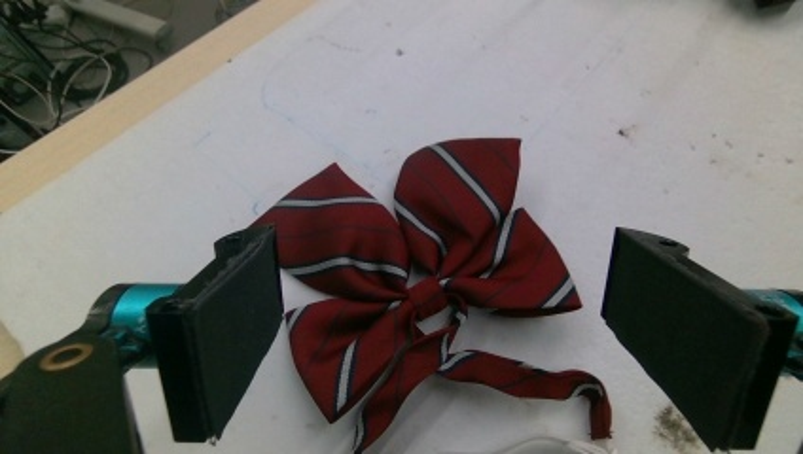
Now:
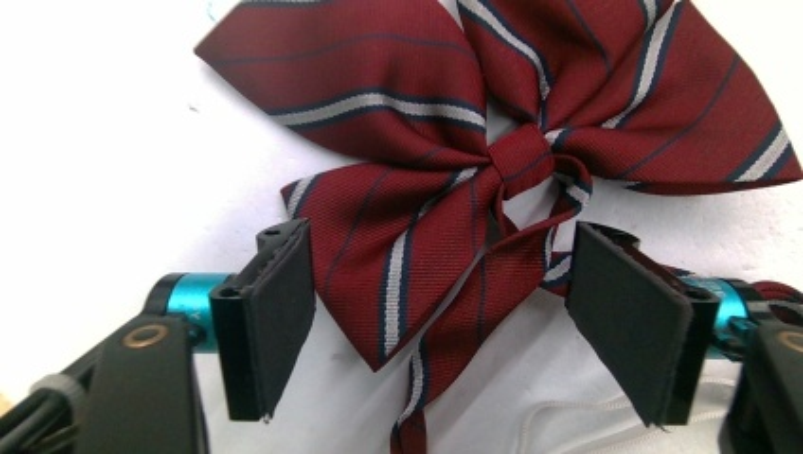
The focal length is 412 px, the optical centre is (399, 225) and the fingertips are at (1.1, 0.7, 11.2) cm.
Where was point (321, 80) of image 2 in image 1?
[315, 249]
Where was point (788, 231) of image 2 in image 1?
[601, 342]
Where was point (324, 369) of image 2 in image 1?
[300, 435]
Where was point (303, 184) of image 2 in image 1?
[299, 310]
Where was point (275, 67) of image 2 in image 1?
[289, 241]
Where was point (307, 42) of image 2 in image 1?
[309, 228]
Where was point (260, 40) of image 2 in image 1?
[283, 226]
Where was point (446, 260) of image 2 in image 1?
[378, 354]
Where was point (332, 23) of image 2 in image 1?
[323, 218]
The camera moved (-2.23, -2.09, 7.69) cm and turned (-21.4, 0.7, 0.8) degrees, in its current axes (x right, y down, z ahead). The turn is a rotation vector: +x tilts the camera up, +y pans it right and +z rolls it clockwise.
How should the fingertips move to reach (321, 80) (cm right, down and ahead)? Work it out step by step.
Match in image 1: (315, 249)
Lens distortion: small
Without the rotation = (315, 249) rotated by (21.4, -0.7, -0.8) degrees = (305, 92)
Shift in x = 305 − 321 = -16 px
Pixels from centre = 305 − 399 = -94 px
Depth = (focal length × move right − pixels from centre × move ahead) ÷ shift = (412 × (-2.23) − (-94) × 7.69) ÷ (-16) = (-918.76 − (-722.86)) ÷ (-16) = -195.9 ÷ (-16) = 12.2 cm
Right of the camera = (x − centre x) × depth ÷ focal length = (321 − 399) × 12.2 ÷ 412 = -2.3 cm
Down from the camera = (y − centre y) × depth ÷ focal length = (80 − 225) × 12.2 ÷ 412 = -4.3 cm
Offset = (right, down, depth) − fingertips = (-2.3, -4.3, 12.2) − (1.1, 0.7, 11.2) = (-3.4, -5.0, 1.0) cm
Would closing now pinch that exact spot? no
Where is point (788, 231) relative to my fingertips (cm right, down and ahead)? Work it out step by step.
Match in image 1: (601, 342)
Lens distortion: small
Without the rotation = (601, 342) rotated by (21.4, -0.7, -0.8) degrees = (589, 182)
Shift in x = 589 − 788 = -199 px
Pixels from centre = 589 − 399 = 190 px
Depth = (focal length × move right − pixels from centre × move ahead) ÷ shift = (412 × (-2.23) − 190 × 7.69) ÷ (-199) = (-918.76 − 1461.1) ÷ (-199) = -2379.86 ÷ (-199) = 12.0 cm
Right of the camera ≈ 11.5 cm
Down from the camera ≈ 0.2 cm
Offset = (right, down, depth) − fingertips = (11.5, 0.2, 12.0) − (1.1, 0.7, 11.2) = (10.4, -0.5, 0.8) cm
Would closing now pinch that exact spot? no
